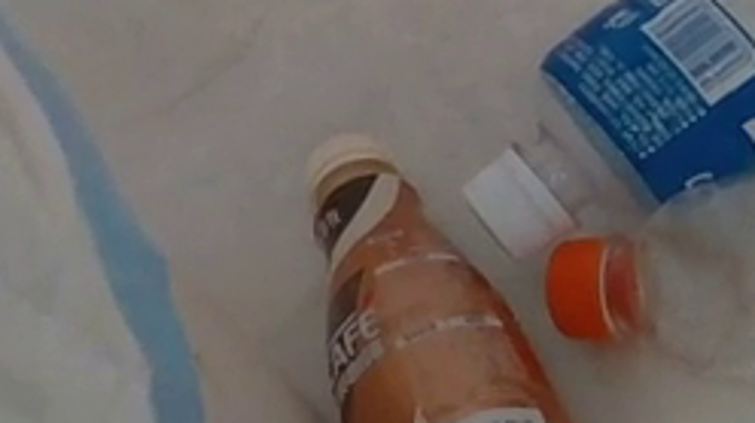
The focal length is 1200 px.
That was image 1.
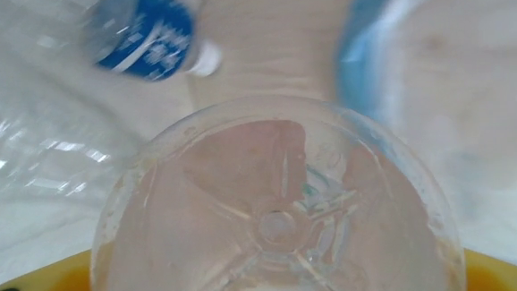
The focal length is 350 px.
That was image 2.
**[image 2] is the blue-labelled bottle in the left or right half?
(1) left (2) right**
1

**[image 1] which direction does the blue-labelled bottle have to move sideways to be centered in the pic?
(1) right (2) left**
2

